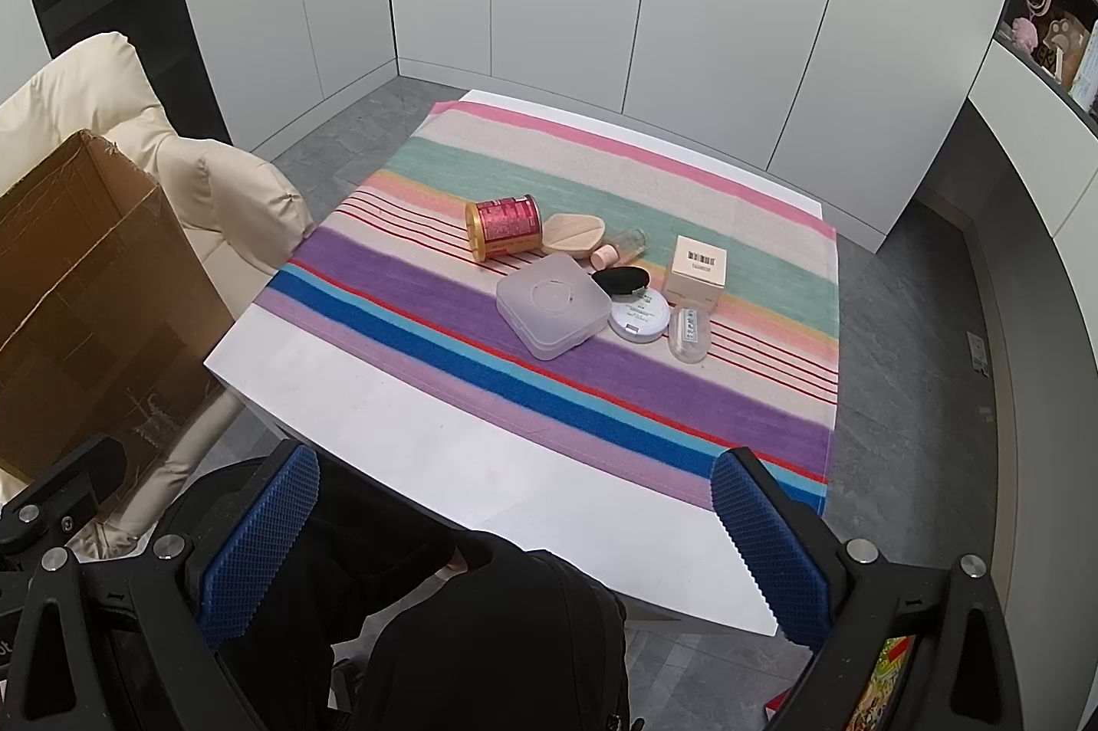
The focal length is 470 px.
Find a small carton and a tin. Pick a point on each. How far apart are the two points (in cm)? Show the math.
Small carton: at (698, 273), depth ≈ 39.9 cm
Tin: at (506, 226), depth ≈ 42.3 cm
Difference in the image plane ≈ 17.6 cm
Depth difference = 42.3 - 39.9 = 2.4 cm
Distance = √(difference in the image plane² + depth difference²) = √(17.6² + 2.4²) = 17.8 cm
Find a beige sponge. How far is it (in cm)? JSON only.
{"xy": [573, 231], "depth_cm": 45.5}
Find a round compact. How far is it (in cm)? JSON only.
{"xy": [640, 312], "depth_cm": 40.7}
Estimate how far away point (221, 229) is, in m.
0.51
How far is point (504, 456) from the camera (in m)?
0.35
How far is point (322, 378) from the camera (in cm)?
37.9
